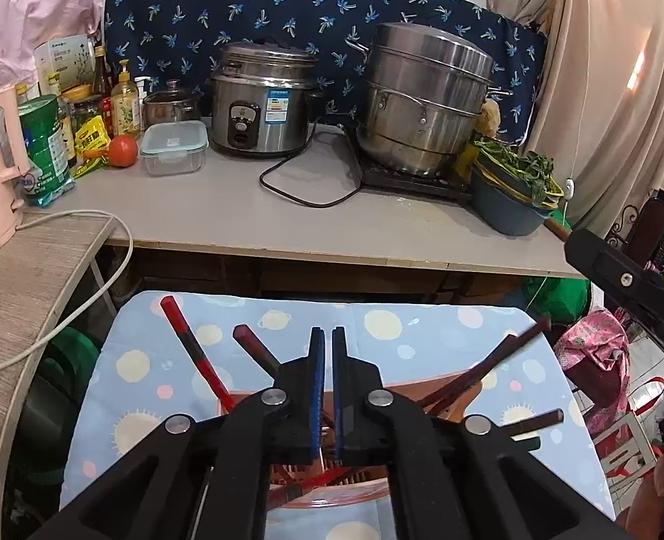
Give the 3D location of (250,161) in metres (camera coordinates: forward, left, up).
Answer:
(0.661, 0.185, 0.245)

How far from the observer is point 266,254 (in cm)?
45.6

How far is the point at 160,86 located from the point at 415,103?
0.789 meters

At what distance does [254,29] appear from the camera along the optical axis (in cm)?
66.6

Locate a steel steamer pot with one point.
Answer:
(425,98)

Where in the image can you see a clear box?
[174,147]

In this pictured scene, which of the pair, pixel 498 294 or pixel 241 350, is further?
pixel 498 294

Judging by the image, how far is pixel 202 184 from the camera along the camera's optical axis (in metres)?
0.556

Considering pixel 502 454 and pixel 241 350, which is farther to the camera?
pixel 241 350

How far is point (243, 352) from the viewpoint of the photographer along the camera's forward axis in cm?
35.7

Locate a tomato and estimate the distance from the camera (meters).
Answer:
[121,151], 0.535 meters

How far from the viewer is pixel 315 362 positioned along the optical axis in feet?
0.326

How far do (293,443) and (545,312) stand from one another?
1.001 meters

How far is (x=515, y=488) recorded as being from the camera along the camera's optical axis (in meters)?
0.049

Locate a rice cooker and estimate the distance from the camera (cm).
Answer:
(260,100), 56.5 cm

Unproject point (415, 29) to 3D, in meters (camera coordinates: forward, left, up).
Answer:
(0.449, -0.163, 0.455)

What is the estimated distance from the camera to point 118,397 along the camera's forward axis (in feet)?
0.895

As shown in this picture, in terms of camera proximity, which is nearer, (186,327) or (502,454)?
(502,454)

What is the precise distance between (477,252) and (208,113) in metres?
0.775

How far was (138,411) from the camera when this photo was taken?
26.9 centimetres

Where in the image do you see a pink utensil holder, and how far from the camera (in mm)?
(328,488), 140 mm

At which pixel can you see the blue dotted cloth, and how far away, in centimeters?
(404, 331), 42.1 centimeters

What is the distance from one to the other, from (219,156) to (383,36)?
0.456 metres
